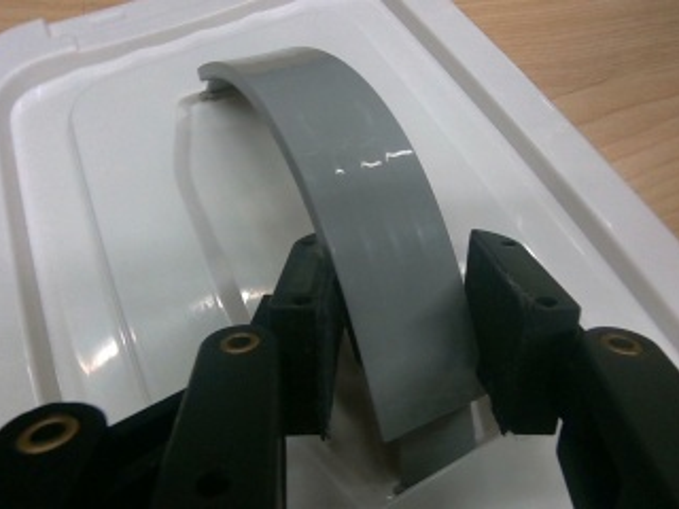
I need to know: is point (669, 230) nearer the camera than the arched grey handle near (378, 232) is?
No.

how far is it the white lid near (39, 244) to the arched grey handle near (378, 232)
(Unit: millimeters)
109 mm.

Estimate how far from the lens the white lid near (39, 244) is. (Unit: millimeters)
138 mm.

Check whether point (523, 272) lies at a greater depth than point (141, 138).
No.

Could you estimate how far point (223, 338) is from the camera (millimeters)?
71 mm.

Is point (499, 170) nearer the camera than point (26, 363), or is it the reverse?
Point (26, 363).

